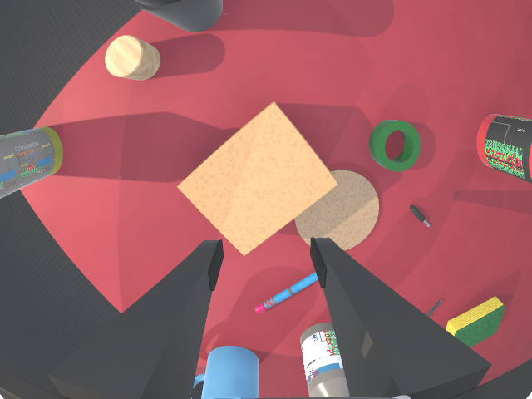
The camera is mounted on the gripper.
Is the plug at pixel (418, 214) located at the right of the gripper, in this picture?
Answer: yes
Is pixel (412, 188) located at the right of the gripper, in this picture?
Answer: yes
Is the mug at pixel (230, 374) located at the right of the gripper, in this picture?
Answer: no
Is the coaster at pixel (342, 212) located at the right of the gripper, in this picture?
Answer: yes
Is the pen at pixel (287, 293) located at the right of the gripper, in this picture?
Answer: yes
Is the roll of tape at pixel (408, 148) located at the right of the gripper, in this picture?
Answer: yes
